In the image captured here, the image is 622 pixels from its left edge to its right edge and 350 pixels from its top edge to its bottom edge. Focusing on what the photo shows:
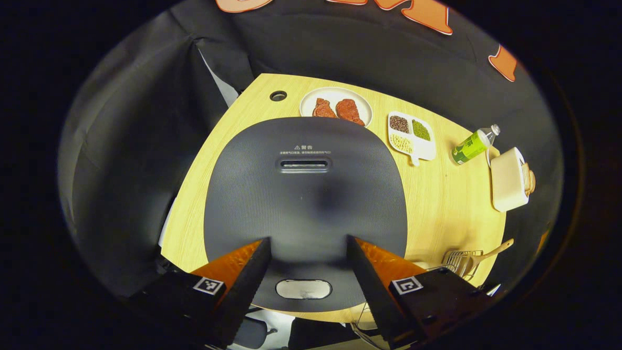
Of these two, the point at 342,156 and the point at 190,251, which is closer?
the point at 342,156

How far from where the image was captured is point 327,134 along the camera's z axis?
0.18 m

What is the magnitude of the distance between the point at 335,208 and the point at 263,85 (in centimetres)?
56.1

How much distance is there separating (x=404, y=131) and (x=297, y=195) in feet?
1.33

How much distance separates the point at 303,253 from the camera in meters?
0.14

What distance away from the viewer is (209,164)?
1.267 ft

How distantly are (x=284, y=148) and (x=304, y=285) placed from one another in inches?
6.30

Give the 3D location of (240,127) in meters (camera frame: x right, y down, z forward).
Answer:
(-0.198, -0.151, 0.428)

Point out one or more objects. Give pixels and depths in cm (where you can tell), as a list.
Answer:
- wooden spoon (490, 250)
- black rice cooker (306, 193): 15.8 cm
- wire chopstick holder (455, 258)
- green bottle (472, 146)
- wooden table (443, 213): 32.8 cm

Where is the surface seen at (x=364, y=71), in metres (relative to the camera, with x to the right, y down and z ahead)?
(0.185, -0.395, 0.441)

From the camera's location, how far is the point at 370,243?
141 mm

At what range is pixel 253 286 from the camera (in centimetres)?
8.7

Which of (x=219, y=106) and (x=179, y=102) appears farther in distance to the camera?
(x=219, y=106)

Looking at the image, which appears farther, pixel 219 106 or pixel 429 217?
pixel 219 106

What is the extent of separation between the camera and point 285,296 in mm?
123

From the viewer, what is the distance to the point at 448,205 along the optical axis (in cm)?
33.4

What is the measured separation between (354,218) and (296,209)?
0.183 ft

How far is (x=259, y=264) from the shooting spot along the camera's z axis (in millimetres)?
112
